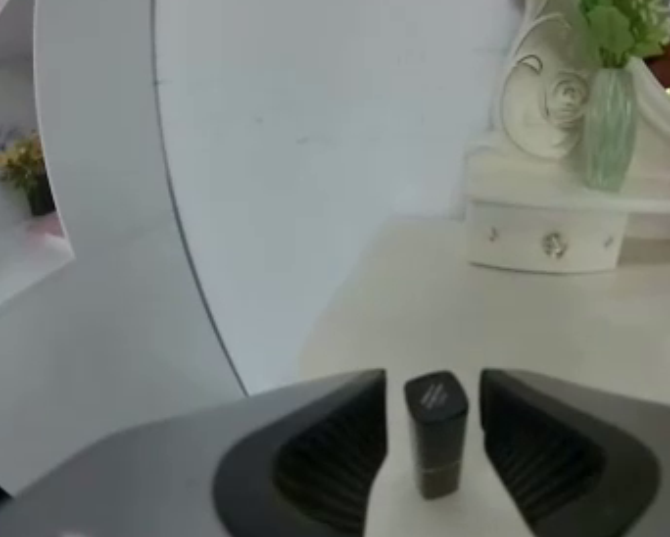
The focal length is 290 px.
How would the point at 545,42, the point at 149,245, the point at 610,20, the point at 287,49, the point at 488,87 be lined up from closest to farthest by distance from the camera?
the point at 610,20 < the point at 545,42 < the point at 488,87 < the point at 287,49 < the point at 149,245

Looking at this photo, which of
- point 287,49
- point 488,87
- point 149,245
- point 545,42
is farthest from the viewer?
point 149,245

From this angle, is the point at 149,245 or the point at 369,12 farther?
the point at 149,245

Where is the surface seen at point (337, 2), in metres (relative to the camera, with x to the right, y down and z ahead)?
(-0.021, -0.372, 0.330)

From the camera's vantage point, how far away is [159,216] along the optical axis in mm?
589

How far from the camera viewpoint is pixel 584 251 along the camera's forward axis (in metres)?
0.230

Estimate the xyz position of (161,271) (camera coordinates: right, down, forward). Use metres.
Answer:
(-0.355, 0.012, 0.603)

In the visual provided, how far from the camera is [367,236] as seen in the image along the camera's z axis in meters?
0.490

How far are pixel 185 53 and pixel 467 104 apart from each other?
50.1cm

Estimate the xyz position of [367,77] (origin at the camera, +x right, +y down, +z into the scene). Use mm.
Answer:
(33, -272, 371)

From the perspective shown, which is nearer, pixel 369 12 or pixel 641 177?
pixel 641 177

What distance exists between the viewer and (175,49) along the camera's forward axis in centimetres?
45.6

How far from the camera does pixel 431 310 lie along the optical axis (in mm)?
260

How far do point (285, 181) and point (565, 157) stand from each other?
430mm

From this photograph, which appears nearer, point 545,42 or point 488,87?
point 545,42

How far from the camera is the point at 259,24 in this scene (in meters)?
0.386

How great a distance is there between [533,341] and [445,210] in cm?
27.6

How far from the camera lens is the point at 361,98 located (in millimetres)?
389

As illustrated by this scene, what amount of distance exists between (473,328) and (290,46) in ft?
1.503

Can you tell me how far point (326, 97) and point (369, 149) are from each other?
10.4 cm

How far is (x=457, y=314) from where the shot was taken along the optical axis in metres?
0.247

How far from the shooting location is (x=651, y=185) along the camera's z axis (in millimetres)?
210

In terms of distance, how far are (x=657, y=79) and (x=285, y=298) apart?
0.721 m
